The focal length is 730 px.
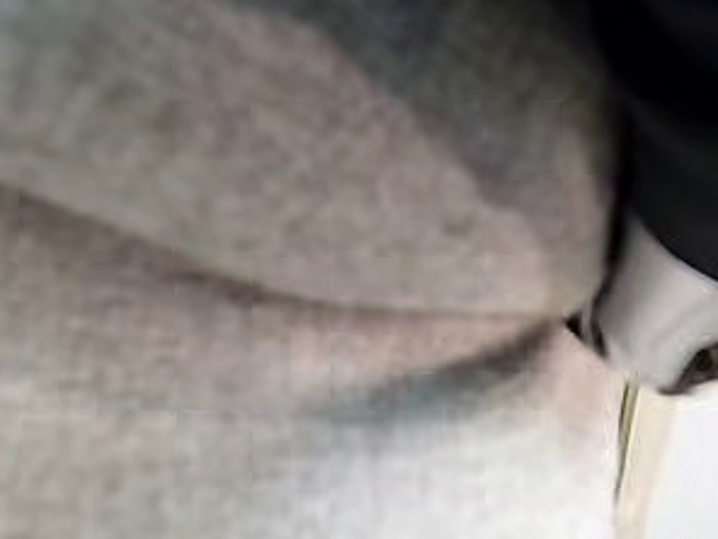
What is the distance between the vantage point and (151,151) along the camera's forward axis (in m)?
0.072

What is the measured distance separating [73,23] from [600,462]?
8.0 centimetres

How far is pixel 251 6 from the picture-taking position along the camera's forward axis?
69 millimetres

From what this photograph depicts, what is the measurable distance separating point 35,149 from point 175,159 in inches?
0.44

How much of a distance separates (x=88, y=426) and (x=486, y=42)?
5.5 centimetres

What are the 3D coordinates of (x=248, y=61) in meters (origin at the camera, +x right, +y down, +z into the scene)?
(-0.010, -0.019, 0.070)

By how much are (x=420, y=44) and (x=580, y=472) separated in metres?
0.057

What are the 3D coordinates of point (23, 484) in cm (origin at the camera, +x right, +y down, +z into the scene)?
(-3.1, 2.0, 7.8)

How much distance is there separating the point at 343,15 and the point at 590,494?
6.7cm

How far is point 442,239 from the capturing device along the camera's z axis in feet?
0.259

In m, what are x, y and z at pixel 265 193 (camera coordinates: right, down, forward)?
(-0.009, -0.008, 0.075)

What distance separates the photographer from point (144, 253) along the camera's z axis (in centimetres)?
8.3

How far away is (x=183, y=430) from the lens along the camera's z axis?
83mm

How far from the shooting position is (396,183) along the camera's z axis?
7.6 cm

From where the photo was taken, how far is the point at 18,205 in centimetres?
8.2

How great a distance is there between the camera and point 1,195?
0.268 ft

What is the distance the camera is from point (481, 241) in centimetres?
8.0
